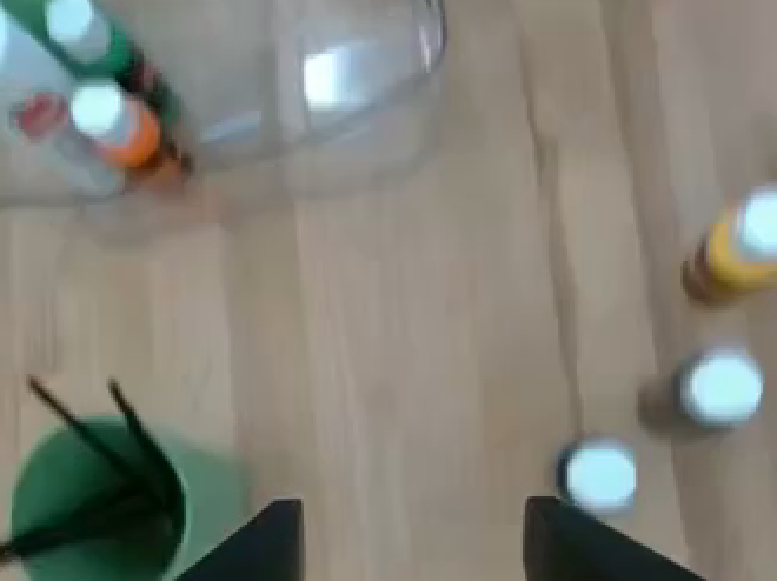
[request] From the fingertips, how far forward (along the gripper axis) is the green cup?
1. 10 cm
2. 14 cm
3. 20 cm
4. 7 cm
[reply] 3. 20 cm
[request] In the wrist camera image, what side-to-side and up-down translation aligns the tool tip with the yellow paint bottle?
1. left by 16 cm / up by 1 cm
2. right by 16 cm / up by 1 cm
[reply] 2. right by 16 cm / up by 1 cm
[request] gripper cam: up or down to line up with the green cup?
1. up
2. down
[reply] 2. down
[request] Compute the distance along the gripper's forward axis from the finger tips to the white cap at 721,382.
1. 6 cm
2. 35 cm
3. 11 cm
4. 20 cm
[reply] 4. 20 cm
[request] What is the lateral distance, with direction, from the gripper tips to the green cup?
1. right by 12 cm
2. left by 12 cm
[reply] 2. left by 12 cm
[request] Would a 55 cm advance of the TCP along its approach vector fall short of the yellow paint bottle?
1. No
2. Yes
[reply] 1. No
[request] How far to the left or right of where the gripper is pointing is the white cap at 721,382?
1. right by 15 cm
2. left by 15 cm
[reply] 1. right by 15 cm
